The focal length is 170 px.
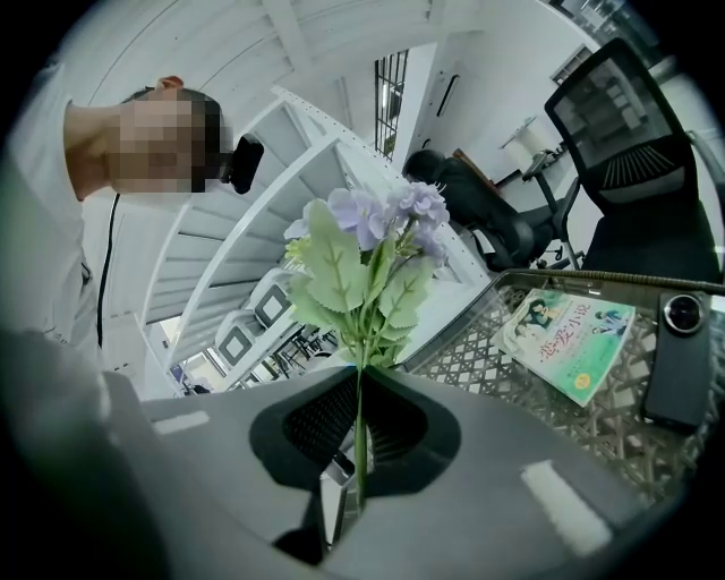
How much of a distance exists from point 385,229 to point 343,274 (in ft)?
0.139

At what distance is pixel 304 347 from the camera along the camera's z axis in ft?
9.261

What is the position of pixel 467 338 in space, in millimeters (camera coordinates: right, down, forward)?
(262, 138, 379)

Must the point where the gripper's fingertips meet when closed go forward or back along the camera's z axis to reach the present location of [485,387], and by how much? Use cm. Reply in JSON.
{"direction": "forward", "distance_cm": 13.2}

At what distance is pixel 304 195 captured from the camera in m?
0.799

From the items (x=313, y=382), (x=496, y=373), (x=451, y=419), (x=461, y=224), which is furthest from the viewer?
(x=461, y=224)

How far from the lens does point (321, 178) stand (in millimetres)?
777

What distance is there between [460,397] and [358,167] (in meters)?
0.892

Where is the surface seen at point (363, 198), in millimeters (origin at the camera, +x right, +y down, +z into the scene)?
(0, -60, 115)

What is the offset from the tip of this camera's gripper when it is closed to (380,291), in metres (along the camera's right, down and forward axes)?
(0.018, -0.047, 0.003)

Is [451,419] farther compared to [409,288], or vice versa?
[409,288]

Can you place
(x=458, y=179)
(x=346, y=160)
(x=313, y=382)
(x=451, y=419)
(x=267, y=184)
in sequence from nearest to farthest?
1. (x=451, y=419)
2. (x=313, y=382)
3. (x=458, y=179)
4. (x=346, y=160)
5. (x=267, y=184)

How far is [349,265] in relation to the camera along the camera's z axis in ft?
0.354

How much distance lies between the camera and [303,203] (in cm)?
85.5

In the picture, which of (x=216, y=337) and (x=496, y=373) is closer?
(x=496, y=373)

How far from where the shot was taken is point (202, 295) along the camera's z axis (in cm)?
67.9

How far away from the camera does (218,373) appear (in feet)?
11.771

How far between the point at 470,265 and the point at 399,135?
4544 millimetres

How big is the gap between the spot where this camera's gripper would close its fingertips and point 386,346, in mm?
27

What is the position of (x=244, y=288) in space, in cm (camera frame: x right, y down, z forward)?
(-84.5, 3.8, 108.4)

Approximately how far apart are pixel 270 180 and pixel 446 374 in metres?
1.421

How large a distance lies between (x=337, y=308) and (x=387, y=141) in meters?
5.115

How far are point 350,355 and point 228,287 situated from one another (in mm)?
1131

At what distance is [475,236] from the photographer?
0.863 meters

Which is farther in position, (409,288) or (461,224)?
(461,224)

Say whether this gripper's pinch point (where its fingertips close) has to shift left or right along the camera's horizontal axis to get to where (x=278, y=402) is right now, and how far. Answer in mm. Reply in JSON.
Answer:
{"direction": "left", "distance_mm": 27}

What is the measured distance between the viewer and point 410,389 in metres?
0.071
